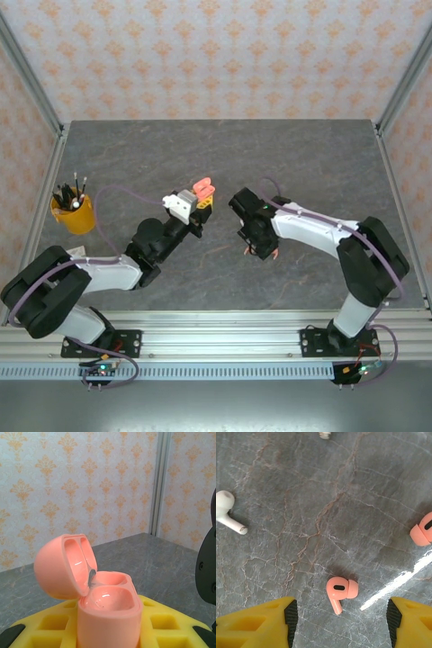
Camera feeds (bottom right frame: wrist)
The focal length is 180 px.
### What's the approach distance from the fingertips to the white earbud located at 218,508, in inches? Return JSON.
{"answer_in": 1.6}

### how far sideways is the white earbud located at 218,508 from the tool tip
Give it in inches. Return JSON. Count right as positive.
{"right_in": -3.2}

